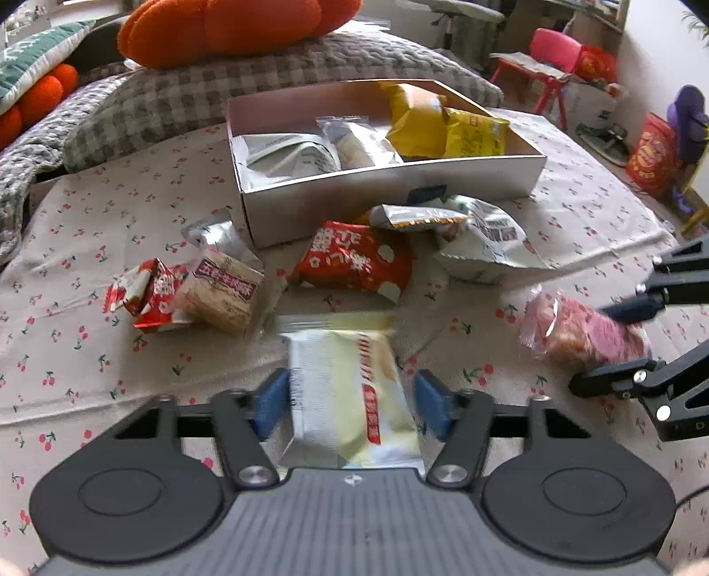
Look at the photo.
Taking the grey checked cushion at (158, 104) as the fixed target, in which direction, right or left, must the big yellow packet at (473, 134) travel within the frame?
Left.
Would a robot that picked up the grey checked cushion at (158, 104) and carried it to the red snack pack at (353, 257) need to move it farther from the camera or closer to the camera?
Closer.
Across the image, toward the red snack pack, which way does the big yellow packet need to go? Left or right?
Left.
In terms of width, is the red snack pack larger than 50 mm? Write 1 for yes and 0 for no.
0
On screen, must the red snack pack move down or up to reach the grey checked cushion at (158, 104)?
Up.
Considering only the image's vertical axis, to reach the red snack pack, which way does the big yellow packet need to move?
Down.
